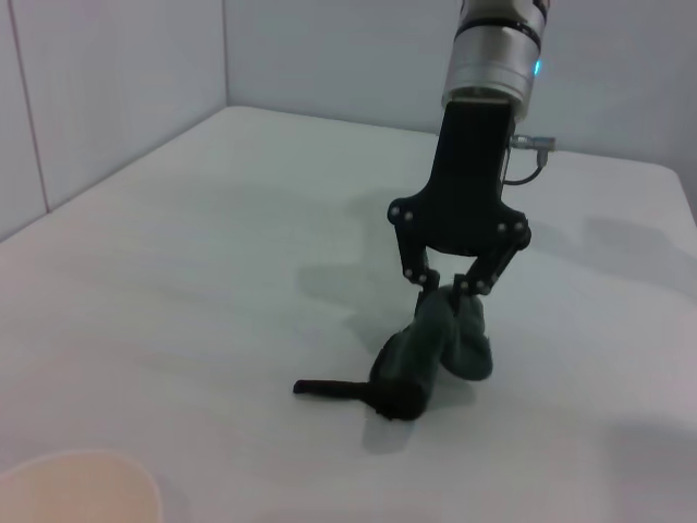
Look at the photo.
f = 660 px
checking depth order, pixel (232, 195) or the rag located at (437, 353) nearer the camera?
The rag located at (437, 353)
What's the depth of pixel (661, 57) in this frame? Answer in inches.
30.0 in
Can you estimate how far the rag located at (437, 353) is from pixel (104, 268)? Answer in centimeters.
28.8 cm
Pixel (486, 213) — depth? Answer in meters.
0.405 m
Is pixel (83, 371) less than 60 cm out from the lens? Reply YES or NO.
YES
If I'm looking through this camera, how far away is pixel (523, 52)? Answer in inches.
16.2 in
